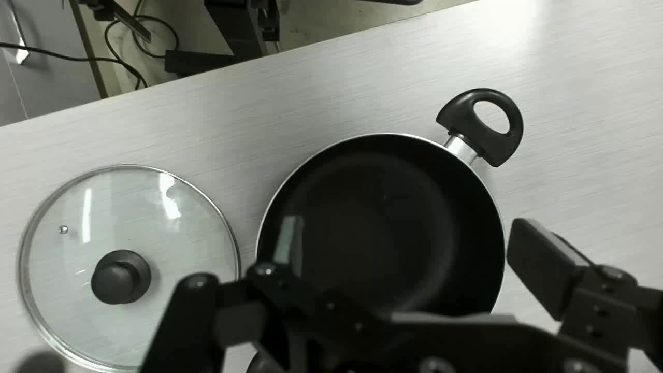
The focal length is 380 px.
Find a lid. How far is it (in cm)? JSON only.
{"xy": [130, 264], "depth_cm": 40.2}
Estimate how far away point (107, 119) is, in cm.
43.7
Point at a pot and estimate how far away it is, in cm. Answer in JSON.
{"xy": [373, 207], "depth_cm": 45.4}
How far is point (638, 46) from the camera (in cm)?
47.6
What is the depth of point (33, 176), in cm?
43.4
